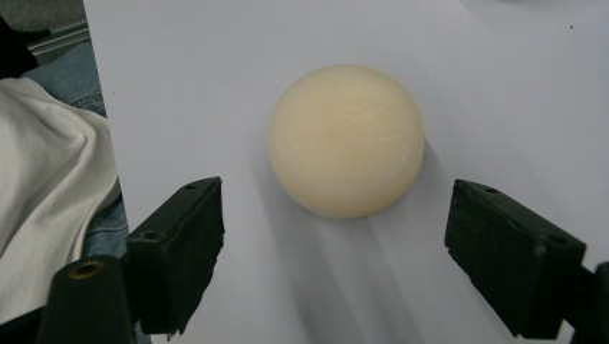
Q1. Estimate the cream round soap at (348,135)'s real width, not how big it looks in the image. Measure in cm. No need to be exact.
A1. 6 centimetres

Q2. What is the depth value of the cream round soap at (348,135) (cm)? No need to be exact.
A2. 12 centimetres

